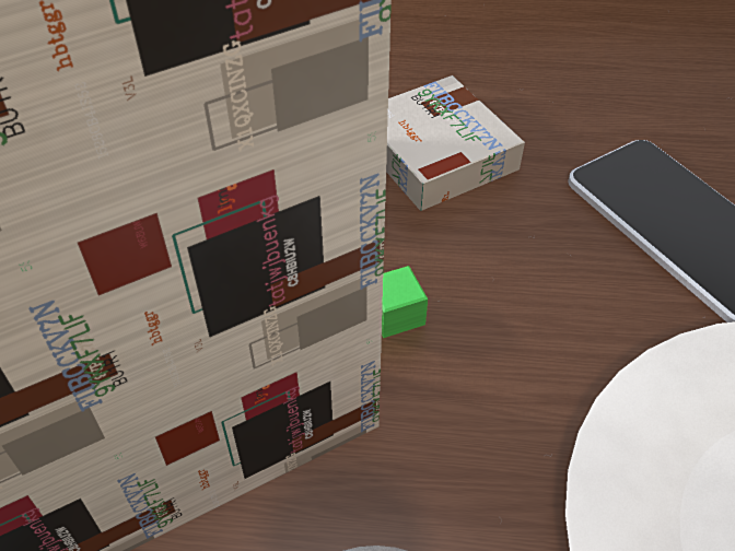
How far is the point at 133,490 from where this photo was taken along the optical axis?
0.353m

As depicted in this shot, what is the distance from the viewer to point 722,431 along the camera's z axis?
0.429 m

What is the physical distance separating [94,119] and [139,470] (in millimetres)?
182

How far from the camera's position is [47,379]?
27.6 centimetres

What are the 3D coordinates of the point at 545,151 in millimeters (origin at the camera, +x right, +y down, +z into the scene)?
(127, -89, 580)

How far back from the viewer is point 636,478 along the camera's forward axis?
0.404m

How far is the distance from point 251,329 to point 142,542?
0.478ft

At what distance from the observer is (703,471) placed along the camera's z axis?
414 millimetres

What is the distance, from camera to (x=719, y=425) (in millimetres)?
430

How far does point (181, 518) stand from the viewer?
392mm

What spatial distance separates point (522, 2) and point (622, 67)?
0.117 metres

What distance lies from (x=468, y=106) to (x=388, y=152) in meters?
0.071

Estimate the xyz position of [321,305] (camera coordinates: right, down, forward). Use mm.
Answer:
(-19, 12, 329)

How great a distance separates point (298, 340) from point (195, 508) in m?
0.117

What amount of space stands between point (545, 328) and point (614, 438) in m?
0.084

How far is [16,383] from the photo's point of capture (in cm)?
27.0

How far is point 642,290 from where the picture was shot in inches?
19.55

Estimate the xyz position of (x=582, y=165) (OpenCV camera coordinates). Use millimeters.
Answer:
(148, -76, 559)
